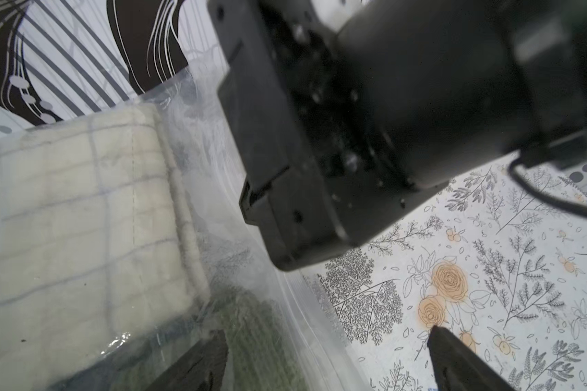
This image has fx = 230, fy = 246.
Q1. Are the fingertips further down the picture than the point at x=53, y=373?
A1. No.

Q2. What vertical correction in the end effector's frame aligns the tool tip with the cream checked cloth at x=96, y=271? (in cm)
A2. The gripper's vertical error to the cream checked cloth at x=96, y=271, expressed in its own frame, is 2.4 cm down.

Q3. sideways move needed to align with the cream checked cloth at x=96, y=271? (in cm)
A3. Taken left-right from the claw, the cream checked cloth at x=96, y=271 is located 16.0 cm to the left.

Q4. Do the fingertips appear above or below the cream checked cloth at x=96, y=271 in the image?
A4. The fingertips appear below the cream checked cloth at x=96, y=271 in the image.

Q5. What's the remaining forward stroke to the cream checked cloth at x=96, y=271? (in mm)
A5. Projected onto the approach axis, the distance from the fingertips to the cream checked cloth at x=96, y=271 comes to 64 mm.

